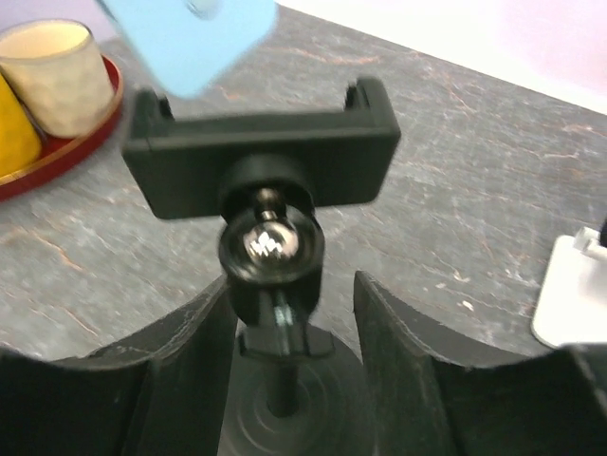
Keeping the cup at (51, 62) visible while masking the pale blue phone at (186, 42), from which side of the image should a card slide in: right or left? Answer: right
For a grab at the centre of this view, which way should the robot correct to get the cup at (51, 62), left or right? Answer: left
